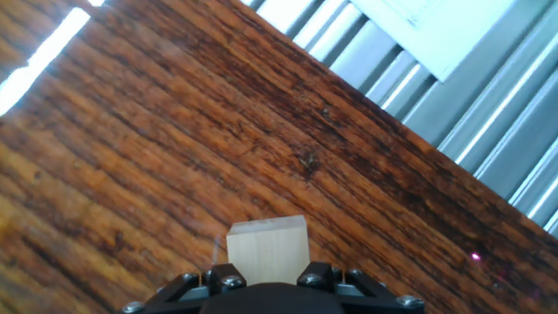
Quick one: depth of the surface at (2,194)?
Answer:
34.8 cm or so.
What's the z-distance of the surface at (227,217) from the camera?
Answer:
The depth is 35.4 cm.
Does the surface at (403,87) lie beyond 60 cm of the camera? (yes/no)
Answer:
no
distance from the surface at (2,194) to the surface at (403,87)?
Answer:
About 35.1 cm, straight-line.
